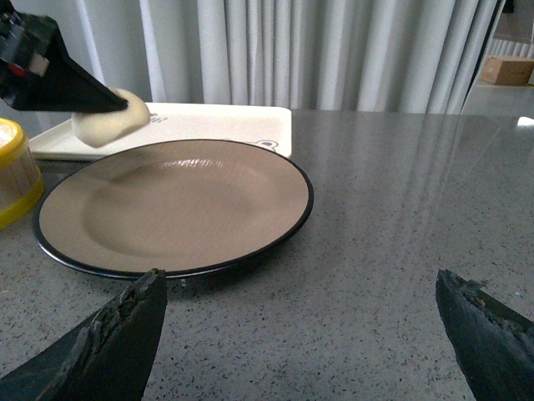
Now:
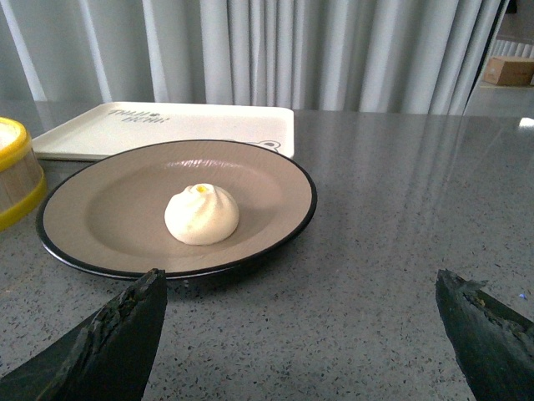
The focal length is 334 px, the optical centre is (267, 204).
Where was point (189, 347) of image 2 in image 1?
[186, 347]
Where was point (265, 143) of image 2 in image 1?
[263, 142]
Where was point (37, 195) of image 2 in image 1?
[34, 196]
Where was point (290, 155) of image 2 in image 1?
[287, 155]
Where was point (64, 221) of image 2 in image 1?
[61, 221]
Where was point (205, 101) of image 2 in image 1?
[203, 101]
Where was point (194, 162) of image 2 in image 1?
[191, 162]
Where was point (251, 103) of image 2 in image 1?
[249, 102]
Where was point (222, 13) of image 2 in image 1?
[219, 13]
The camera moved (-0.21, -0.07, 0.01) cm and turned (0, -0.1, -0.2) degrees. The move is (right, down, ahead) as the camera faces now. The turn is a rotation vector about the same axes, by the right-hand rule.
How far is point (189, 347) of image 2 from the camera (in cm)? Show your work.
In image 1: (186, 347)
Lens distortion: small
Corrected for the turn = (186, 347) rotated by (0, 0.1, 0.2) degrees = (186, 347)
Disparity in x = 186 − 189 = -3 px, too small to triangulate
Estimated depth ≈ 20.6 cm
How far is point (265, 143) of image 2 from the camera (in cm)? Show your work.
In image 1: (263, 142)
Lens distortion: small
Corrected for the turn = (263, 142) rotated by (0, 0.1, 0.2) degrees = (264, 142)
Disparity in x = 264 − 265 = -1 px, too small to triangulate
Estimated depth ≈ 51.9 cm
